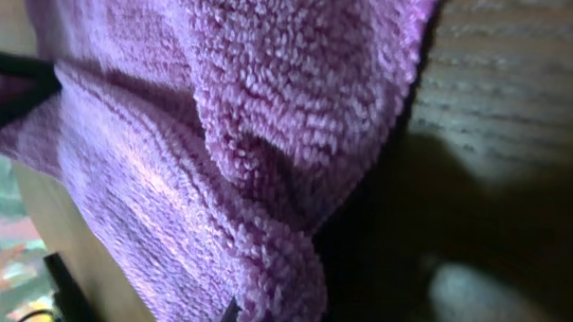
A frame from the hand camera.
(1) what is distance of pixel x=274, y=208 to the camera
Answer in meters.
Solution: about 0.082 m
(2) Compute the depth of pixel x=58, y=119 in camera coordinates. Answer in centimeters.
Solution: about 21.1 cm
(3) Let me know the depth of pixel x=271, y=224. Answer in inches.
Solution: about 3.0 in
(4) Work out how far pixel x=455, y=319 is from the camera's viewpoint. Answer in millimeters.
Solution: about 67 mm
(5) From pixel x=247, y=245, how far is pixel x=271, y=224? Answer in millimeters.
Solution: about 7 mm
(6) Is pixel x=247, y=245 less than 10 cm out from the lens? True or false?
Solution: true
